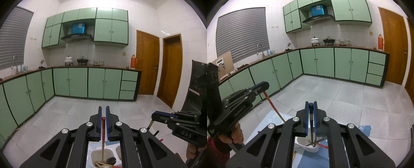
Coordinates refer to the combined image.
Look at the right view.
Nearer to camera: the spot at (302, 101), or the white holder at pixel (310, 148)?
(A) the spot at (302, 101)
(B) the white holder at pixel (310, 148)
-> B
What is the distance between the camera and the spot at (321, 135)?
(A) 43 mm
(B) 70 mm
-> B
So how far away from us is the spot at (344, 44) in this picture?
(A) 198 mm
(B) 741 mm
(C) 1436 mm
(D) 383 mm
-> C
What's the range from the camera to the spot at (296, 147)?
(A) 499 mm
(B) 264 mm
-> B
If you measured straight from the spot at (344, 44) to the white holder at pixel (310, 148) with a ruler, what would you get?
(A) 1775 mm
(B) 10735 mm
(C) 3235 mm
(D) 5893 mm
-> A
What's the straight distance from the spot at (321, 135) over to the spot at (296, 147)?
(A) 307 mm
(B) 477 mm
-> A
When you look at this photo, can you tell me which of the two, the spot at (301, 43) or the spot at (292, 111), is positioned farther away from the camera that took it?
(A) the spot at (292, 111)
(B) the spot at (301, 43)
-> B
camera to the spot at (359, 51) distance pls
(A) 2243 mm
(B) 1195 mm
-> B
